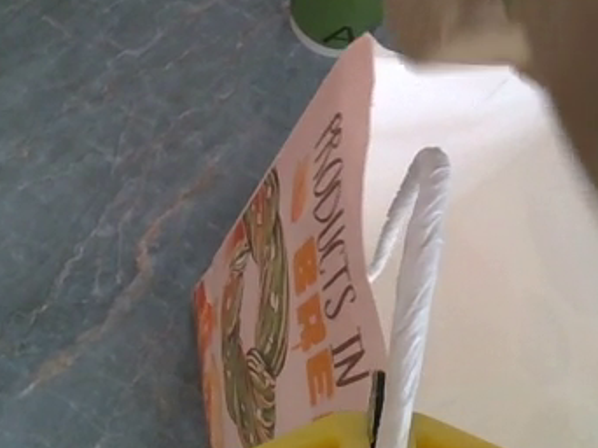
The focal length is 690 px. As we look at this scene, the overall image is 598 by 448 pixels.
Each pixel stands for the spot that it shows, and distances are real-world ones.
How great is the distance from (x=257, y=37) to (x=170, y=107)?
0.284ft

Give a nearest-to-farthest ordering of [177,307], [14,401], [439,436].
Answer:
[439,436], [14,401], [177,307]

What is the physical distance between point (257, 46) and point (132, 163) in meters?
0.127

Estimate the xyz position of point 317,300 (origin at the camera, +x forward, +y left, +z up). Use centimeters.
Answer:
(12.8, -0.4, -1.4)

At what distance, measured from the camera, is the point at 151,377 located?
40.4 cm

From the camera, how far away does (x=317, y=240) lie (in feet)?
0.428

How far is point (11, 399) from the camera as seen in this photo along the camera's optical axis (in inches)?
15.21

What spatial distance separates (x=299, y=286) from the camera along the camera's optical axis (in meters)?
0.137

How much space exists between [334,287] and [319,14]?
1.222ft

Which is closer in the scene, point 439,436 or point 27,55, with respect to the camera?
point 439,436

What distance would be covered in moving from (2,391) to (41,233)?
0.090 metres

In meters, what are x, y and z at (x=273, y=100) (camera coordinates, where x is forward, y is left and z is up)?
(0.483, 0.017, 0.087)

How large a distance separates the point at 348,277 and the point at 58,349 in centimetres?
32.2

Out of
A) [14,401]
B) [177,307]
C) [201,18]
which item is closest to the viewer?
[14,401]

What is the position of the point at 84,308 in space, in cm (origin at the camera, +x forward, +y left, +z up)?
(41.0, 12.2, -4.8)

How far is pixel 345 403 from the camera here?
0.376ft

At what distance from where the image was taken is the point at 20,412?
0.385m

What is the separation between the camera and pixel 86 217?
1.406ft

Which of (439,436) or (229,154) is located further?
(229,154)

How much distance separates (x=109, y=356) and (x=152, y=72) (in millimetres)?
189

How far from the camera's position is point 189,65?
0.479m

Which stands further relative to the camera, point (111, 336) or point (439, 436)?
point (111, 336)

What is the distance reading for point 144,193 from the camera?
0.441m
